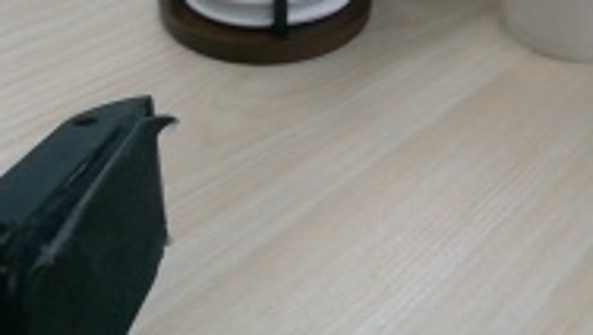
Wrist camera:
Is the spot at (64, 308) further back in the scene than the spot at (222, 109)?
=> no
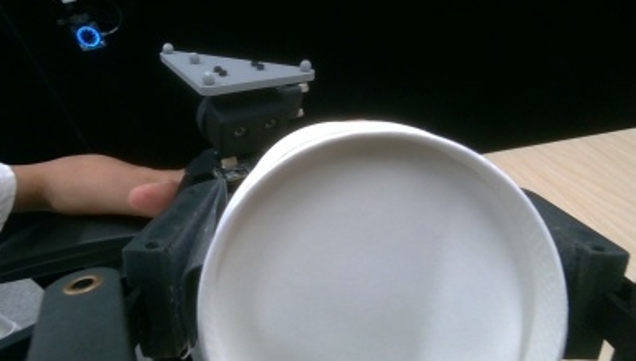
Is the spot at (348, 343) further back in the scene than the spot at (81, 35)?
=> no
